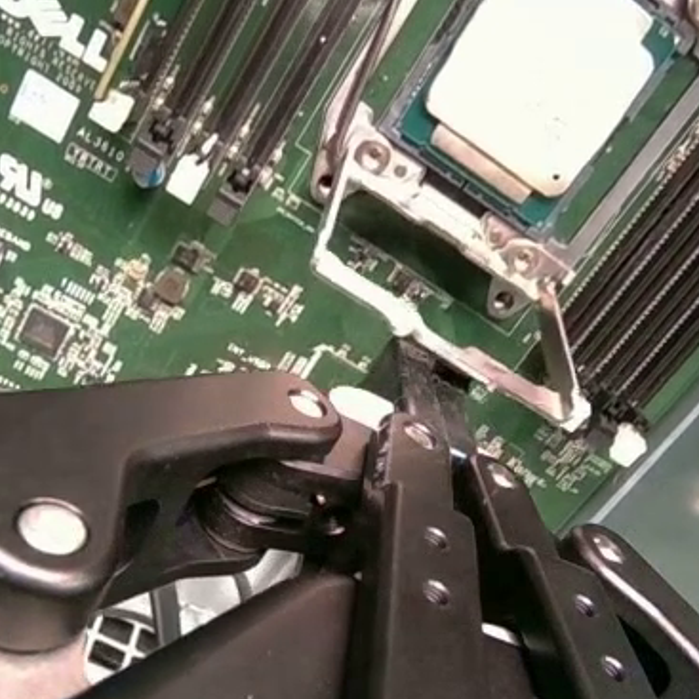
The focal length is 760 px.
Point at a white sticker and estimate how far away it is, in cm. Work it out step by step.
Pixel: (46, 109)
Opposite edges: (18, 92), (72, 120)
Size in the image = sqrt((72 - 18)**2 + (120 - 92)**2) = 61 px
Real size ~ 1.4 cm
Depth = focal length * real size / size in the image = 760 * 1.4 / 61 = 17.4 cm
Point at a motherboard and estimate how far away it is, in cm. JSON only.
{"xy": [555, 181], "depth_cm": 18.3}
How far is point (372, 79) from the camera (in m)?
0.177
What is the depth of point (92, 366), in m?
0.209
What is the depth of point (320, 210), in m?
0.192
